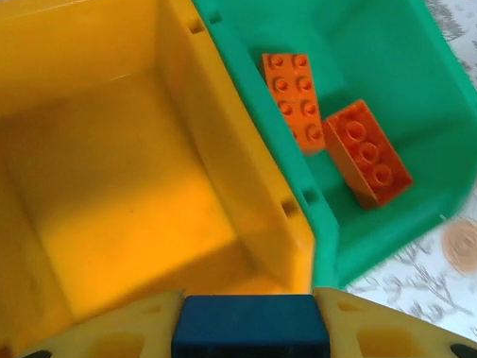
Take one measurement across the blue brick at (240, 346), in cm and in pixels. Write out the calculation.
Physical size ≈ 2.8 cm
Opposite edges: (172, 346), (329, 346)
Size in the image = 329 - 172 = 157 px
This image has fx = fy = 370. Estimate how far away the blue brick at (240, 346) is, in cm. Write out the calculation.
Depth = focal length · physical size / size in the image = 370 · 2.8 / 157 = 6.6 cm
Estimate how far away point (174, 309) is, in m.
0.079
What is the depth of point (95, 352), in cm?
6.6
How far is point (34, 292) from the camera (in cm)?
15.1
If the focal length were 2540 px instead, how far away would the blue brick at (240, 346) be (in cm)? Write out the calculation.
Depth = focal length · physical size / size in the image = 2540 · 2.8 / 157 = 45.3 cm
